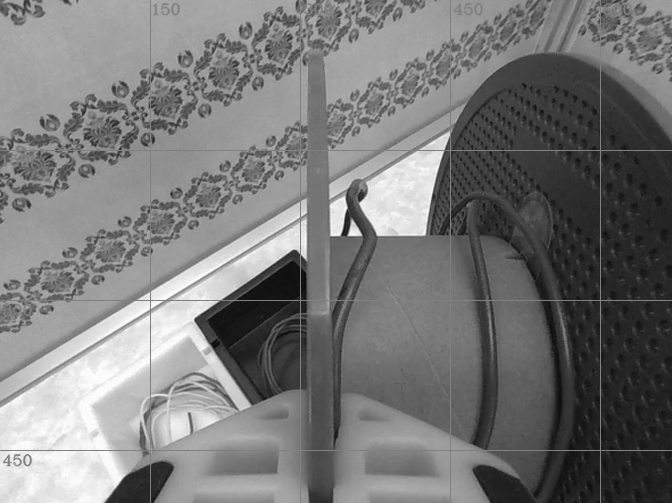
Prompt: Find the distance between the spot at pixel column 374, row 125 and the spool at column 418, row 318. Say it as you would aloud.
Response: five hundred seventeen millimetres

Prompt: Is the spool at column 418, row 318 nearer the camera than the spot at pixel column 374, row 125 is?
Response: yes

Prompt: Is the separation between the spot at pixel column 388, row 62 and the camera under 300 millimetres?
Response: no

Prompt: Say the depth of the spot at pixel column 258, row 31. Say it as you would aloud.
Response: three hundred ninety-eight millimetres

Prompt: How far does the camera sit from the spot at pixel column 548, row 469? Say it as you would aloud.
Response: one hundred thirteen millimetres

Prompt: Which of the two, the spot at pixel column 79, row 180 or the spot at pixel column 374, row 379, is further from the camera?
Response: the spot at pixel column 79, row 180

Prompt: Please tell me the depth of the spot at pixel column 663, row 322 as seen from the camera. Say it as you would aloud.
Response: eighty-four millimetres

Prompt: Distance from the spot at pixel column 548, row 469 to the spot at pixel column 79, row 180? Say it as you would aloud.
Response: four hundred eleven millimetres

